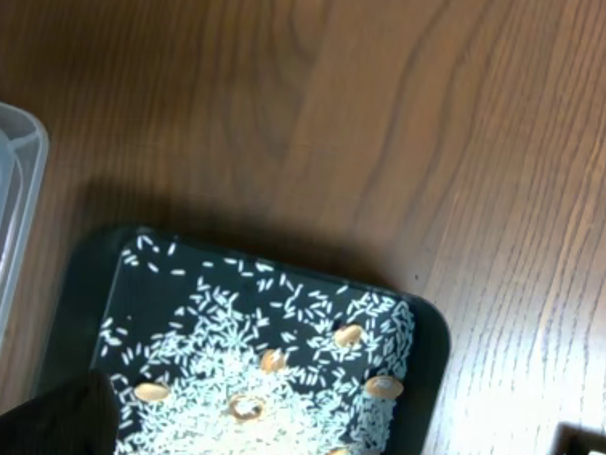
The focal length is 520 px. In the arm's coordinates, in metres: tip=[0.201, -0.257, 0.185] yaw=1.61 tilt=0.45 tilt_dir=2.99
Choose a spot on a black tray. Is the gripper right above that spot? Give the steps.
Black tray: pixel (406, 330)
Where the gripper would land: (331, 289)
Offset right in the picture ≈ 0.043 m
Offset up in the picture ≈ -0.025 m
Picture right, in the arm's axes = (cos(yaw), sin(yaw)) = (cos(1.61), sin(1.61)) = (-0.039, 0.999)
Picture up, in the arm's axes = (-sin(yaw), cos(yaw)) = (-0.999, -0.039)
Move = offset right × picture right + offset up × picture up = 0.043 × (-0.039, 0.999) + (-0.025) × (-0.999, -0.039) = (0.023, 0.044) m
Goal = tip + move = (0.201, -0.257) + (0.023, 0.044) = (0.224, -0.213) m
Length of the move = √(0.023² + 0.044²) = 0.050 m
Lined up (within 0.02 m)? 0.050 ≥ 0.02, so no
